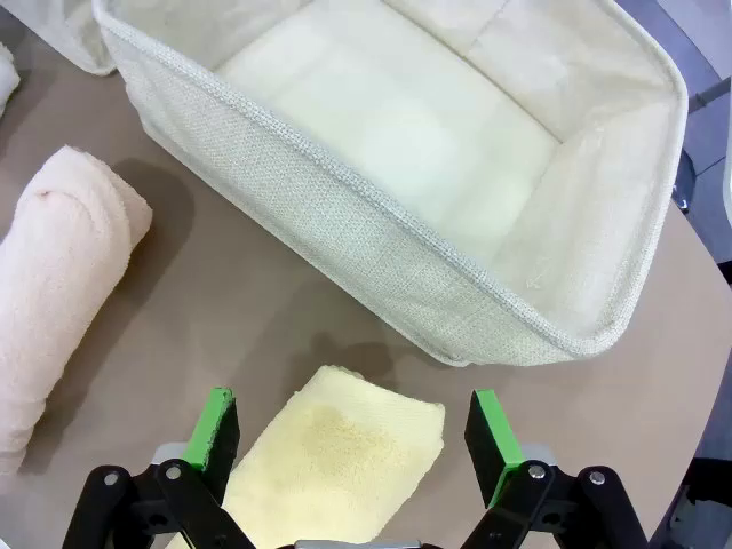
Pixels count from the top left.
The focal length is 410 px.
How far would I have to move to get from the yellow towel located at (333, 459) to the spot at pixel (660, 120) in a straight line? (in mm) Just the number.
261
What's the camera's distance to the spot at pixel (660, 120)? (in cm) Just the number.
19.0
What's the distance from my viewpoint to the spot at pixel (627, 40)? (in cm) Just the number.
19.5
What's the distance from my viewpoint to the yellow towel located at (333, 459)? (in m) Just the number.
0.172
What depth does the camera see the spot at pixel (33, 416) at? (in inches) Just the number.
6.4
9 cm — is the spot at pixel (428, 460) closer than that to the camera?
nope
